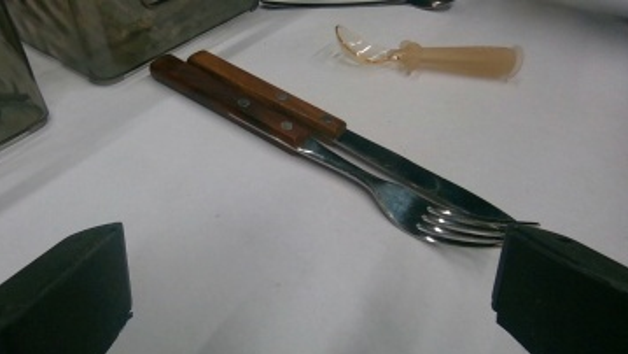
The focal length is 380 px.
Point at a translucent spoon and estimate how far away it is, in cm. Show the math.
Location: (481, 62)
Endpoints: (341, 45), (518, 67)
Span in the image = sqrt((518 - 341)^2 + (67 - 45)^2) = 178 px
Actual span: about 11.9 cm
Depth = focal length * actual span / span in the image = 380 * 11.9 / 178 = 25.4 cm
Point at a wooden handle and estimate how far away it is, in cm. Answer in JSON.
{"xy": [329, 127], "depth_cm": 19.1}
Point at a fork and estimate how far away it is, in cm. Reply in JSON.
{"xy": [424, 216], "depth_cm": 16.7}
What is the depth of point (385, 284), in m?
0.15
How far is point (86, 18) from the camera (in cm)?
18.3
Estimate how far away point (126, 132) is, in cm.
18.6
